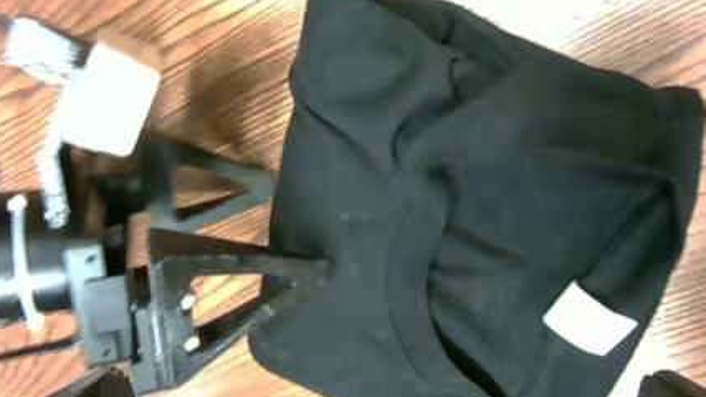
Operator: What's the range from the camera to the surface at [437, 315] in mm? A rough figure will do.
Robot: 289 mm.
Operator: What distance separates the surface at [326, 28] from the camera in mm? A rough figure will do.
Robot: 265 mm.
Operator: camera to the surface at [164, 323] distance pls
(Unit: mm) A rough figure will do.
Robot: 213 mm.
